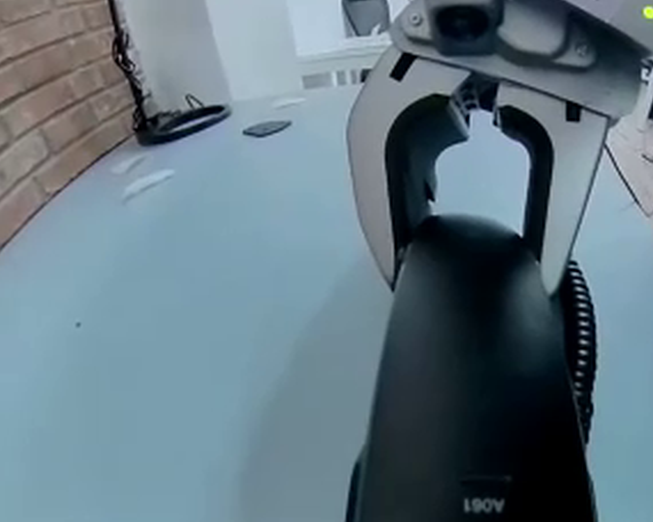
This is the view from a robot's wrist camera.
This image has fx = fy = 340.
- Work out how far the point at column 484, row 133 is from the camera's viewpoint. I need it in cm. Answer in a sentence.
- The estimated depth of the point at column 484, row 133 from the camera is 37.4 cm.
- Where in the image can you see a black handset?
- column 470, row 401
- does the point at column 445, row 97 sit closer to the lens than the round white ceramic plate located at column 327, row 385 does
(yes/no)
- I don't see a round white ceramic plate.
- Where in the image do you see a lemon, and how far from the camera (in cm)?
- I'd need a view that shows the lemon, and this one doesn't.
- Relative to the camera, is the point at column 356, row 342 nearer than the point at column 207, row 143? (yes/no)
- yes
